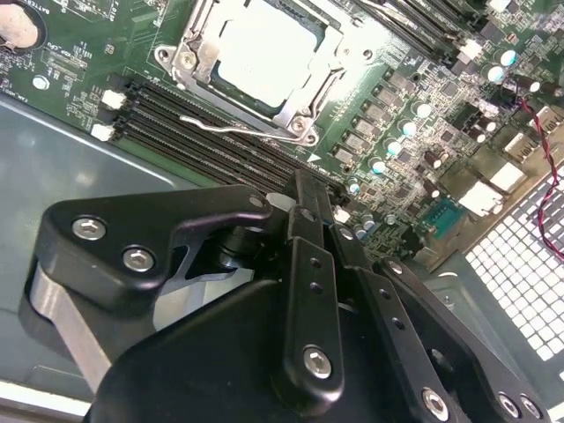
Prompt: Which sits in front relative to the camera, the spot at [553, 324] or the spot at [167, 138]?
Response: The spot at [553, 324].

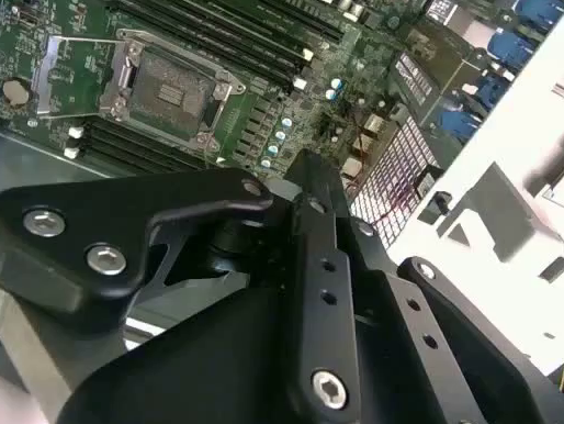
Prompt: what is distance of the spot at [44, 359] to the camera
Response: 0.065m.

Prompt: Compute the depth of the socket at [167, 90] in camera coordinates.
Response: 0.339m.

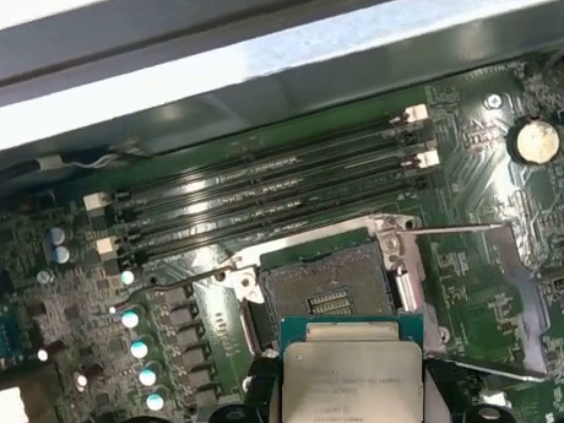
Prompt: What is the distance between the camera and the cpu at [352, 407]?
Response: 0.145m.

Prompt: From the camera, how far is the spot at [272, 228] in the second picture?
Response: 0.116m.

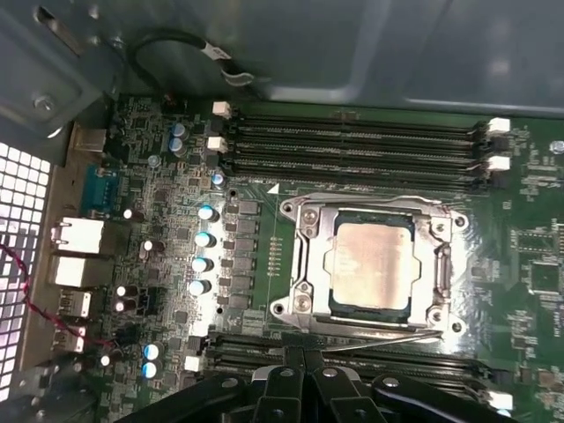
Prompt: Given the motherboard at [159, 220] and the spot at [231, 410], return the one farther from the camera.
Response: The motherboard at [159, 220].

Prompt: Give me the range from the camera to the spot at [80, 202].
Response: 0.194m.

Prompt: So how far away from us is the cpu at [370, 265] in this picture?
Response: 0.184m.

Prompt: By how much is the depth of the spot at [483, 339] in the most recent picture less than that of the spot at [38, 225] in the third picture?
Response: 0.061m.

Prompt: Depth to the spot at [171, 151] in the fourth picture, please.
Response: 0.210m.

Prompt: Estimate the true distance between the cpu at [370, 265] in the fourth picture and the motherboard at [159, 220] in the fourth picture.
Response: 0.123m.

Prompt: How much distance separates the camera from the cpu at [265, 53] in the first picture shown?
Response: 0.181m.

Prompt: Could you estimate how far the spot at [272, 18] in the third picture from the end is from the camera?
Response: 0.308m.

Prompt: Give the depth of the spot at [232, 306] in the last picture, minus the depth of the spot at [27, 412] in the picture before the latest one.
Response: -0.035m.

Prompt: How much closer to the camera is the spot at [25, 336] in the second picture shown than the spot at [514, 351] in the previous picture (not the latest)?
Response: 0.161m.

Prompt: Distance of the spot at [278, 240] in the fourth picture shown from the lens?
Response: 0.197m.

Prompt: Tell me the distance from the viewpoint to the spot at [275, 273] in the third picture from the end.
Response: 0.106m.

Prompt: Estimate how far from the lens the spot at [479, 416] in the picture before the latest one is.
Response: 0.107m.

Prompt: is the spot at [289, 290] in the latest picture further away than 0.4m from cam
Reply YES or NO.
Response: NO.

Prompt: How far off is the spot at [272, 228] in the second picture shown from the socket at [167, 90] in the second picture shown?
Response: 0.259m.

